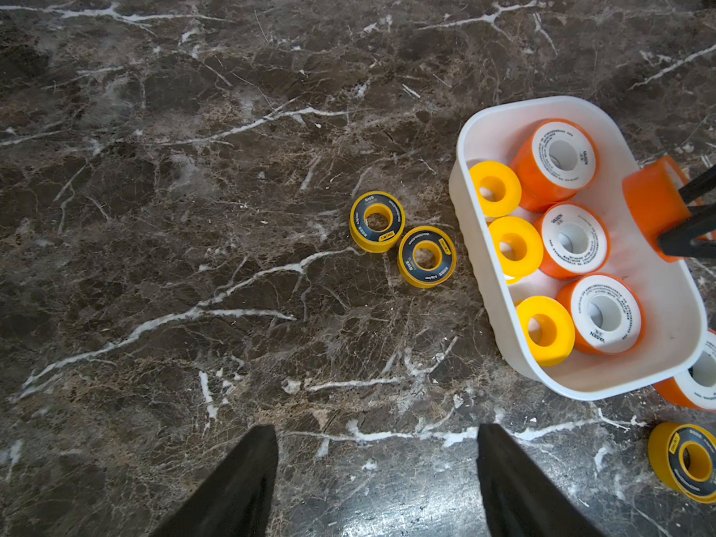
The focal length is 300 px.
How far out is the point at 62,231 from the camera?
1.001 ft

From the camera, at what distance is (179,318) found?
0.937 ft

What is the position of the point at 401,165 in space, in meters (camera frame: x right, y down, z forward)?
(0.049, -0.106, 0.331)

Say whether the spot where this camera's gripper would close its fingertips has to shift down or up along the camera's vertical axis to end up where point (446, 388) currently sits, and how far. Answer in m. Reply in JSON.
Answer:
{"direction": "down", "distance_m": 0.053}

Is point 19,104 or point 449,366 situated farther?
point 19,104

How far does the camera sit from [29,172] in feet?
1.051

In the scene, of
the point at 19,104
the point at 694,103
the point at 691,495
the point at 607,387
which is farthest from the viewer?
the point at 694,103

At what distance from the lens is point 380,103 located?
0.351 metres

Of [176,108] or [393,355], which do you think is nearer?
[393,355]

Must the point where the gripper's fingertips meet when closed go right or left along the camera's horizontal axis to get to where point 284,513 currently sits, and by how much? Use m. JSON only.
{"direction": "left", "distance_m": 0.064}

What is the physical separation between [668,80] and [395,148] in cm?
38.2

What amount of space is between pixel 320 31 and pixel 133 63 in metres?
0.218

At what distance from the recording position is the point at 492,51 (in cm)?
37.6

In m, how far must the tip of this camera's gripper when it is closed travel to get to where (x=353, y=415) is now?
0.186

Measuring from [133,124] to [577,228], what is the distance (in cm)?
47.6

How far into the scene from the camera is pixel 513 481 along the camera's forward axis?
0.069m

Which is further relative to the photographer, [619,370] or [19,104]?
[19,104]

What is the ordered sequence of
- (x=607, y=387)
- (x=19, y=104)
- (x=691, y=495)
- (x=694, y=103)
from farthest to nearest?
(x=694, y=103), (x=19, y=104), (x=691, y=495), (x=607, y=387)

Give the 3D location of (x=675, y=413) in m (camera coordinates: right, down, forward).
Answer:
(0.305, 0.130, 0.270)

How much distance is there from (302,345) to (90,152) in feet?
0.956

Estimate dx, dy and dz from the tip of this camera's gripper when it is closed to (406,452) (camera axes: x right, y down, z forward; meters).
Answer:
(0.037, 0.099, 0.165)

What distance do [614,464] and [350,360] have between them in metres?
0.255

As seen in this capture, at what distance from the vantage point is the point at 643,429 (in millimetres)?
266

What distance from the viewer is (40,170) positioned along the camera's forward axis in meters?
0.321

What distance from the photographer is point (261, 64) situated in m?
0.360

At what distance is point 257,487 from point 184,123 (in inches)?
14.30

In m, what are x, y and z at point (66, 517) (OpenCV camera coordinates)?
(-0.226, 0.182, 0.247)
